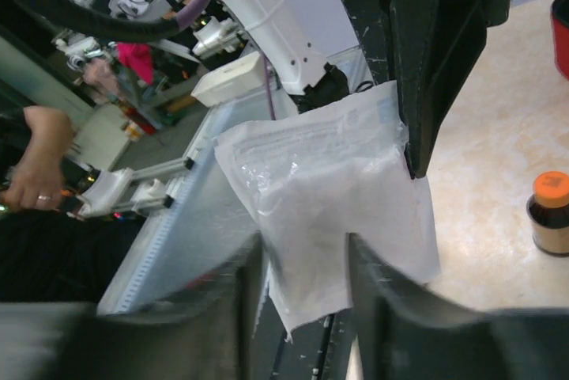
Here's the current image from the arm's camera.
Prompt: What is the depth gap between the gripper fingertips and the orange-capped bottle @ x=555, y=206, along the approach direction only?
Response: About 3.8 inches

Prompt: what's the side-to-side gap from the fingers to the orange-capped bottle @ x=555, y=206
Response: Right by 8.2 inches

